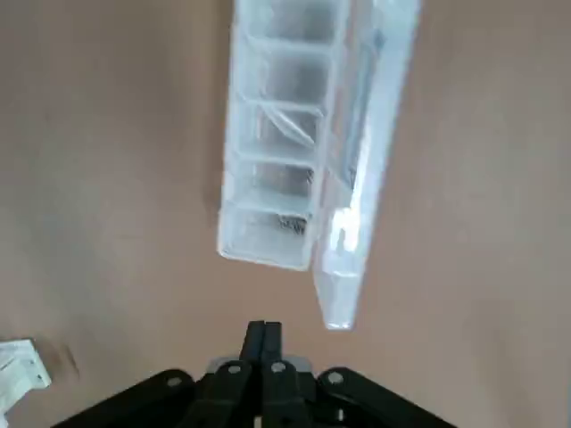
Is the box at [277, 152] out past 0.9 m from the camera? Nope
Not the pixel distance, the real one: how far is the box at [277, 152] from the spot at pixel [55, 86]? ~0.337 m
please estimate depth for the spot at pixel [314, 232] ~0.374 m
